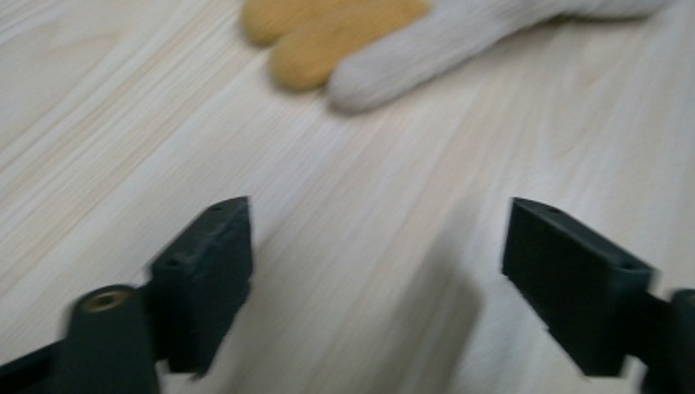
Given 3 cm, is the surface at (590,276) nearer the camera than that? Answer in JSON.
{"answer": false}

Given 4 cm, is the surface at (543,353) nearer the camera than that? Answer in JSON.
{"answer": false}

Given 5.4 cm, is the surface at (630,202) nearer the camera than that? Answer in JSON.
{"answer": false}

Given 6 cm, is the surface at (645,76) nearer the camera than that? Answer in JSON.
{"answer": false}

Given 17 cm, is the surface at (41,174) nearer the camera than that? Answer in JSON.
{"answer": true}

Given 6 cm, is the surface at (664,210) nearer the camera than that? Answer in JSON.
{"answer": false}

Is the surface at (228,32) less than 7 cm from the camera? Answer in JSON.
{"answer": false}

